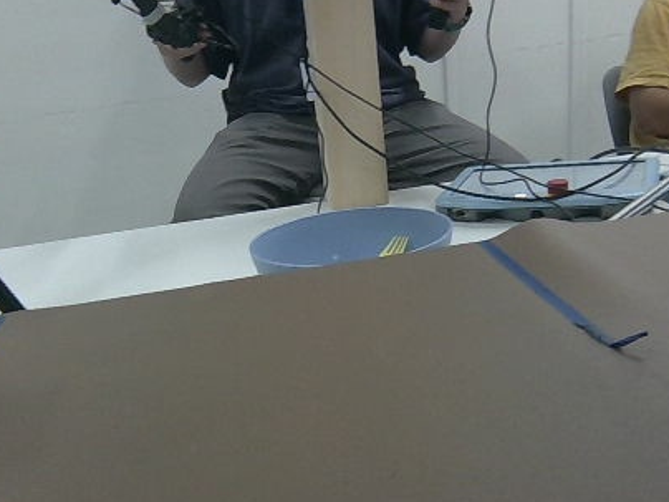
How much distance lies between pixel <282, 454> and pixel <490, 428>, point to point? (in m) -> around 0.102 metres
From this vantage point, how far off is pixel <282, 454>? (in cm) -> around 36.6 centimetres
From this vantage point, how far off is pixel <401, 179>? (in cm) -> around 151.3 centimetres
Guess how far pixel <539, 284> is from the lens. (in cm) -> around 54.2 centimetres
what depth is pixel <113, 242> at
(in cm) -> around 121.6 centimetres
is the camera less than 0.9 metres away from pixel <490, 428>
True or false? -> true
